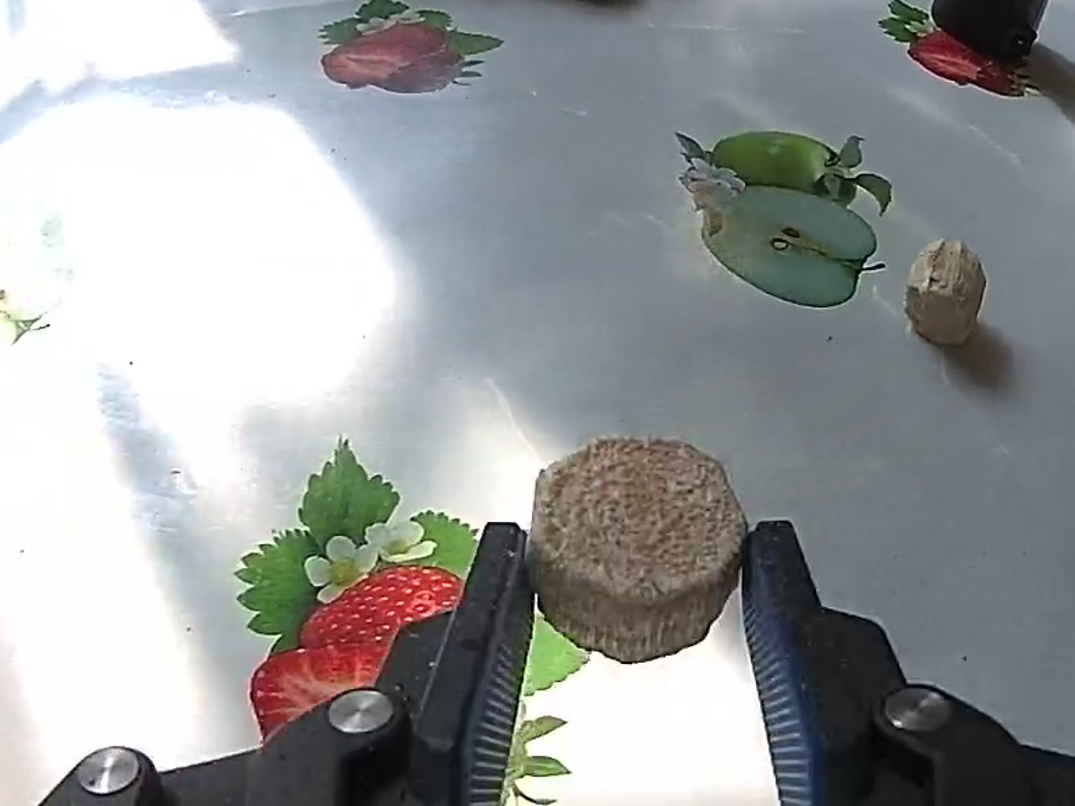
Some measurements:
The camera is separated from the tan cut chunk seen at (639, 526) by 11.2 centimeters.
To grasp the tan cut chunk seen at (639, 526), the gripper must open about 2.8 centimeters.
